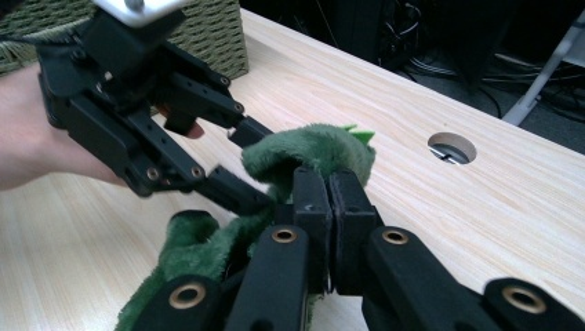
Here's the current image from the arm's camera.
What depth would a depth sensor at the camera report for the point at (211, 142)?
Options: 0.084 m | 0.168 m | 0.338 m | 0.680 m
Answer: 0.338 m
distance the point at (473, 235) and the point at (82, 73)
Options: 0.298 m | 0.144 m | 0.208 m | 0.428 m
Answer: 0.298 m
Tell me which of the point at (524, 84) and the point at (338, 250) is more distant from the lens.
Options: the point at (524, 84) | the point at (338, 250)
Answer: the point at (524, 84)
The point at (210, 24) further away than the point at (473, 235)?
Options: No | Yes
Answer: Yes
